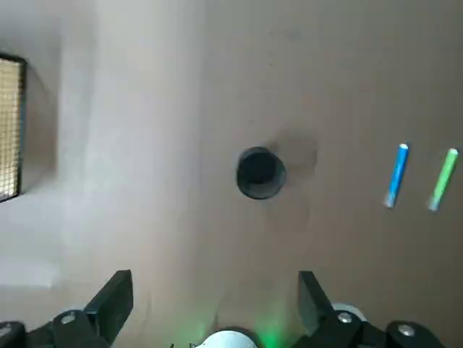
The forward distance from the fingertips along the gripper's pointing direction to the black pen holder seen at (260,172) is 439 millimeters.
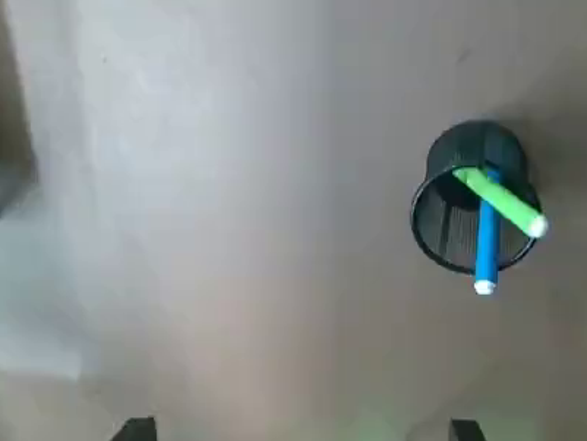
The forward distance from the fingertips along the gripper's pointing direction to the pen holder seen at (454,221) is 329 millimeters.
